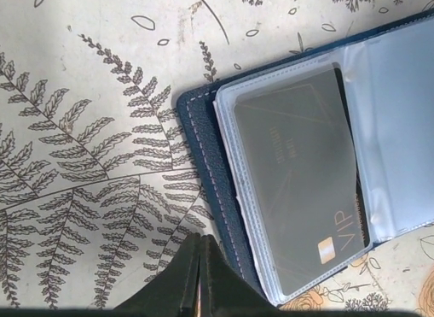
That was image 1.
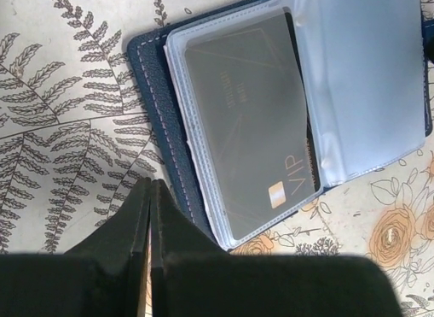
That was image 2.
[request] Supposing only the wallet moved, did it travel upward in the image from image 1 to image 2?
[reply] Yes.
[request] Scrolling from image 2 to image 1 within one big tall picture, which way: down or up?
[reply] Up.
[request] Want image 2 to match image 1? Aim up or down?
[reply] Up.
